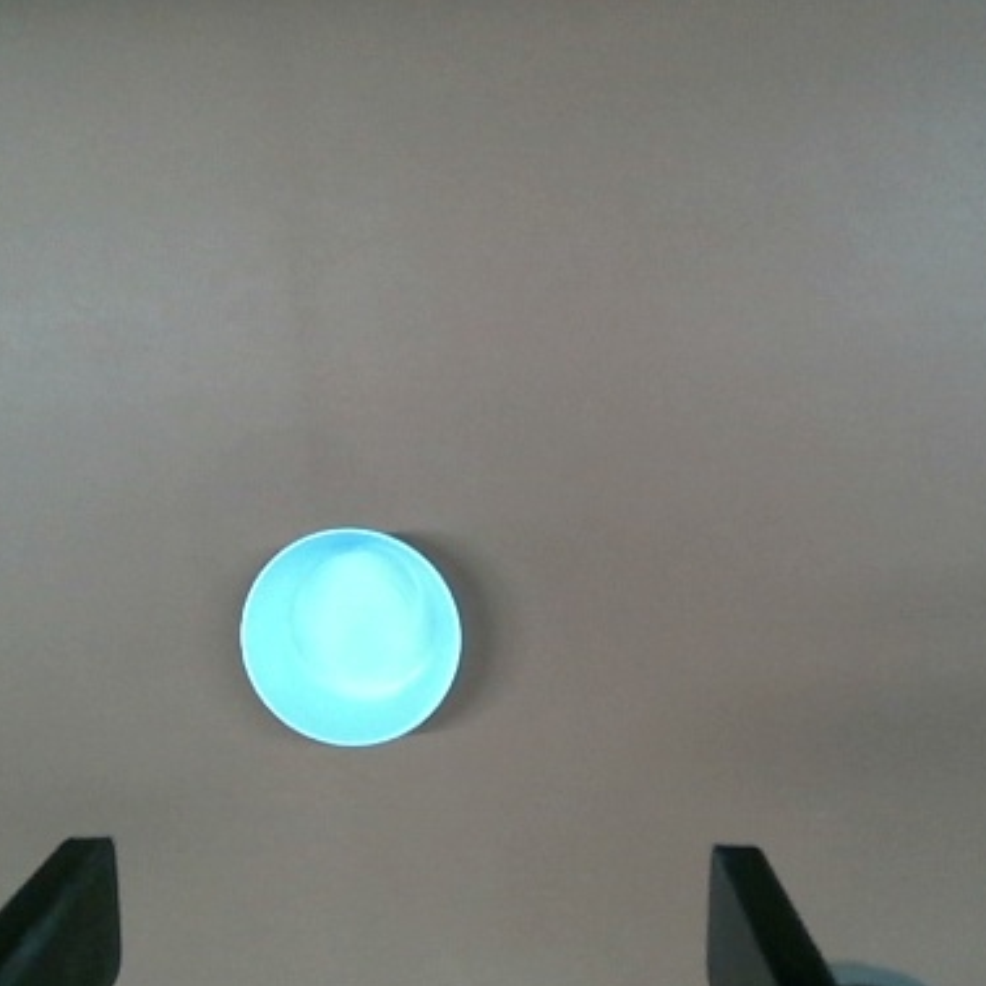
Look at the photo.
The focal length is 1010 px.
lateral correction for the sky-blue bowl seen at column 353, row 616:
Left.
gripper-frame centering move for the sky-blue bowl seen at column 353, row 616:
0.063 m left and 0.055 m down.
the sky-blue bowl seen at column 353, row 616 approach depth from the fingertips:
0.416 m.
